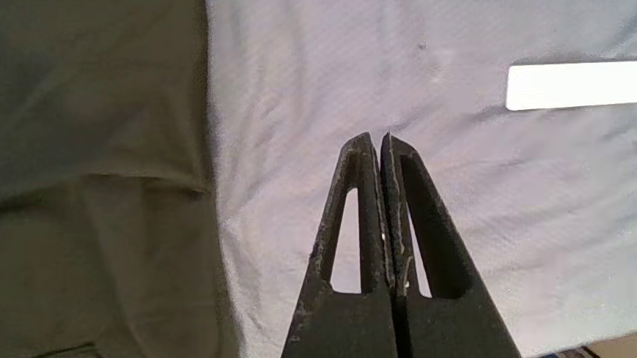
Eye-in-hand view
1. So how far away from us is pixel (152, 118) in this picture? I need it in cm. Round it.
34 centimeters.
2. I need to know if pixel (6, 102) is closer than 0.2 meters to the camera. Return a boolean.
False
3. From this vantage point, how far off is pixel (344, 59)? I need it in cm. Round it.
42 centimeters.
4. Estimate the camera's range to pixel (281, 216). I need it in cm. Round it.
45 centimeters.
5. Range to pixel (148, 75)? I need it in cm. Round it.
34 centimeters.
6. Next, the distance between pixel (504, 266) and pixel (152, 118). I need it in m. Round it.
0.39 meters.
